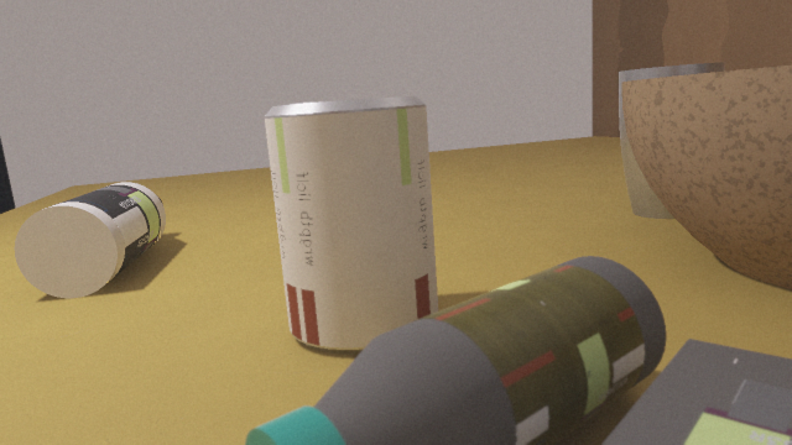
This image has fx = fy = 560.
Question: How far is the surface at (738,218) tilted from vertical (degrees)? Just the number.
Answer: 35

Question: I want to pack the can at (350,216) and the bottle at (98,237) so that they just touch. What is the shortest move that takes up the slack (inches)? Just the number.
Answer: 5.7

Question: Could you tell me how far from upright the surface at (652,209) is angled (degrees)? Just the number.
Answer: 13

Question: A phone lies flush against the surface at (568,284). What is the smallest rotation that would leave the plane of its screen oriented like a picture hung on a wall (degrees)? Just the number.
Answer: 73

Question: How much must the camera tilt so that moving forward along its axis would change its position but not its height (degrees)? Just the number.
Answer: 12

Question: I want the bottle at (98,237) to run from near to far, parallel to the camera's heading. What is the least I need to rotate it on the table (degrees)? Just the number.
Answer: 8

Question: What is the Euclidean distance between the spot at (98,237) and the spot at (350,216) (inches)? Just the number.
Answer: 8.4

